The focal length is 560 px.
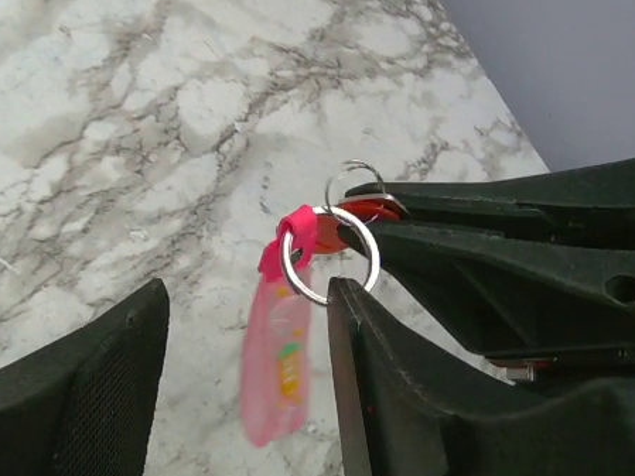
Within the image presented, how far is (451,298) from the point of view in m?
0.20

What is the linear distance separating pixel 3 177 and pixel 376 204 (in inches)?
8.99

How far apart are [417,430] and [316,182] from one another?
14.89 inches

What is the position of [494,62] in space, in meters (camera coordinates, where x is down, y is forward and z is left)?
(-0.216, 0.691, -0.216)

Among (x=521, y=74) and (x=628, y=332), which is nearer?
(x=628, y=332)

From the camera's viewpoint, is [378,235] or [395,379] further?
[378,235]

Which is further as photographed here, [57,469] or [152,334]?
[152,334]

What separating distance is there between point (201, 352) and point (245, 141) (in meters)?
0.16

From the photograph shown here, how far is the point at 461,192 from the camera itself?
174mm

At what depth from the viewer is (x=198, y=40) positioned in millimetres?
412

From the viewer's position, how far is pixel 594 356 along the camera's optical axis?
186 mm

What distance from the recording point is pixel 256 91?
0.43m

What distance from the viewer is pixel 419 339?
10.1 cm

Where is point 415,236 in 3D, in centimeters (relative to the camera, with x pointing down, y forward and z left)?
(0.0, 16.9, -2.9)

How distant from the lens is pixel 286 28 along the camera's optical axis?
47.7 cm

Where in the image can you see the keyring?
(330,254)

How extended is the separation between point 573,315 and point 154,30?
1.102ft

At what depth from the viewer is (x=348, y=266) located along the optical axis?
429 millimetres

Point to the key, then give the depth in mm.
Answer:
(372, 211), 171 mm
